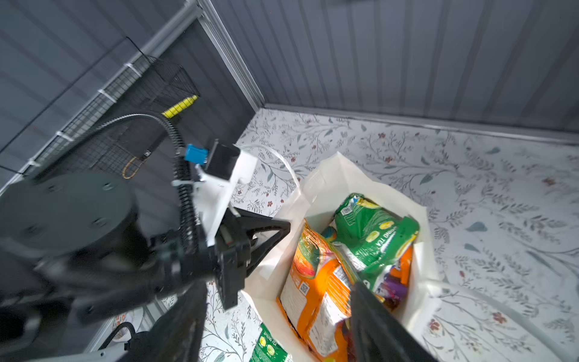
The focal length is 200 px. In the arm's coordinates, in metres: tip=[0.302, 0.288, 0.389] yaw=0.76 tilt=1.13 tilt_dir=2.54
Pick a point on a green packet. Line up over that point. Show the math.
Green packet: at (368, 236)
Spot straight below the gripper: (338, 314)
Offset right in the image ≈ 0.050 m
Offset up in the image ≈ 0.078 m
Image right, in the arm's axes = (cos(yaw), sin(yaw)) = (cos(0.76), sin(0.76)) = (0.725, 0.689)
Image up, in the arm's axes = (-sin(yaw), cos(yaw)) = (-0.689, 0.725)
Move = offset right × image right + offset up × image up = 0.050 × (0.725, 0.689) + 0.078 × (-0.689, 0.725) = (-0.017, 0.091) m
Goal = tip + move = (0.302, 0.288) + (-0.017, 0.091) = (0.285, 0.379) m
Length of the move = √((-0.017)² + 0.091²) = 0.093 m
Lined up already (within 0.02 m)? 0.093 ≥ 0.02, so no
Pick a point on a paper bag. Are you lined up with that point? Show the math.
Paper bag: at (336, 179)
Spot straight below the gripper: (338, 314)
Offset right in the image ≈ 0.026 m
Offset up in the image ≈ 0.151 m
Image right, in the arm's axes = (cos(yaw), sin(yaw)) = (cos(0.76), sin(0.76)) = (0.725, 0.689)
Image up, in the arm's axes = (-sin(yaw), cos(yaw)) = (-0.689, 0.725)
Move = offset right × image right + offset up × image up = 0.026 × (0.725, 0.689) + 0.151 × (-0.689, 0.725) = (-0.085, 0.127) m
Goal = tip + move = (0.302, 0.288) + (-0.085, 0.127) = (0.217, 0.415) m
Length of the move = √((-0.085)² + 0.127²) = 0.153 m
Lined up (within 0.02 m)? 0.153 ≥ 0.02, so no
